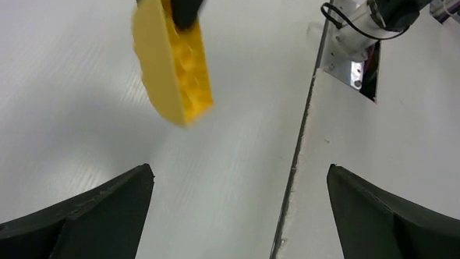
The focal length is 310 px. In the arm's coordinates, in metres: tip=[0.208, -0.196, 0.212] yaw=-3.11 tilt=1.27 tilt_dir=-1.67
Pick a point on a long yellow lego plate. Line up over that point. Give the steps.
Long yellow lego plate: at (170, 54)
Where the gripper would land: (166, 218)
Error right in the picture ≈ -0.039 m
Error up in the picture ≈ 0.048 m
Picture right, in the arm's axes = (cos(yaw), sin(yaw)) = (cos(-3.11), sin(-3.11)) = (-1.000, -0.032)
Picture up, in the arm's axes = (-sin(yaw), cos(yaw)) = (0.032, -1.000)
Move = error right * picture right + error up * picture up = -0.039 * (-1.000, -0.032) + 0.048 * (0.032, -1.000) = (0.041, -0.047) m
Target = tip + move = (0.208, -0.196) + (0.041, -0.047) = (0.249, -0.243) m
Length of the move = sqrt(0.041^2 + (-0.047)^2) = 0.062 m
Lined up before the move (within 0.02 m)? 0.062 >= 0.02, so no
